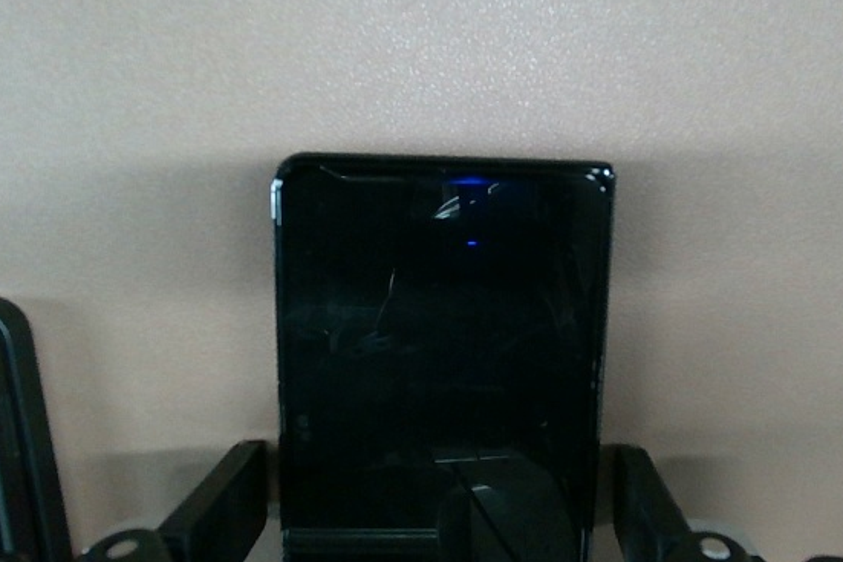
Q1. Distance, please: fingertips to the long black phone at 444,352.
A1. 5.2 cm

